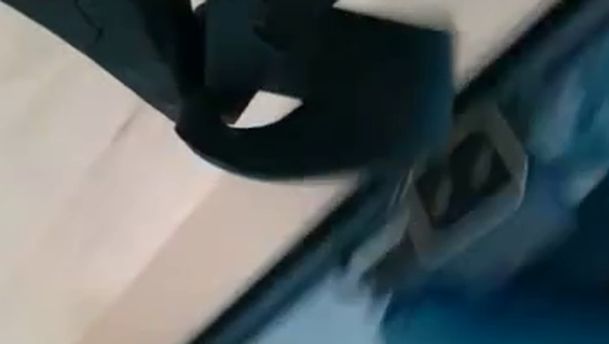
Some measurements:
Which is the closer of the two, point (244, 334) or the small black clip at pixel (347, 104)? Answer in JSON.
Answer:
{"estimate": "small black clip at pixel (347, 104)"}
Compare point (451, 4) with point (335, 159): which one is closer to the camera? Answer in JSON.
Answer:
{"estimate": "point (335, 159)"}
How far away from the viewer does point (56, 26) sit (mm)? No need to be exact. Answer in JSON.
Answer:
{"estimate_mm": 67}
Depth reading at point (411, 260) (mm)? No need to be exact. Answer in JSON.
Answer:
{"estimate_mm": 201}
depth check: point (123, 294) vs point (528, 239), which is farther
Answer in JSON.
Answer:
{"estimate": "point (123, 294)"}
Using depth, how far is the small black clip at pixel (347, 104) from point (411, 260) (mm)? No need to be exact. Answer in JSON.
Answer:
{"estimate_mm": 108}
